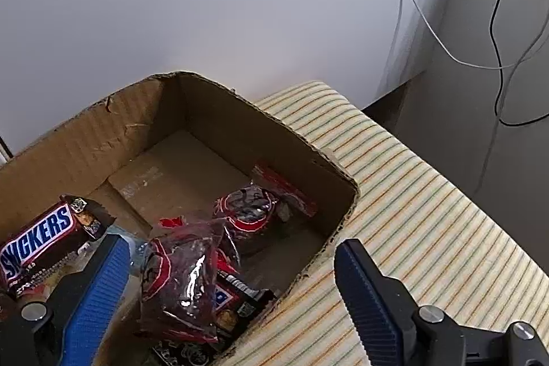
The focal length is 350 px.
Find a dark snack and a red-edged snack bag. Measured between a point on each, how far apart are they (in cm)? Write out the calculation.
Dark snack: at (57, 235), depth ≈ 16.2 cm
Red-edged snack bag: at (181, 265), depth ≈ 15.3 cm
Difference across the image ≈ 6.7 cm
Depth difference = 16.2 - 15.3 = 0.9 cm
Total distance = √(difference across the image² + depth difference²) = √(6.7² + 0.9²) = 6.8 cm
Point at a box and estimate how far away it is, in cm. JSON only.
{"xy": [168, 145], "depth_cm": 27.8}
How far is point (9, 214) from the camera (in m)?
0.207
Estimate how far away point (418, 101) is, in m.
0.601
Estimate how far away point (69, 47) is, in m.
0.198
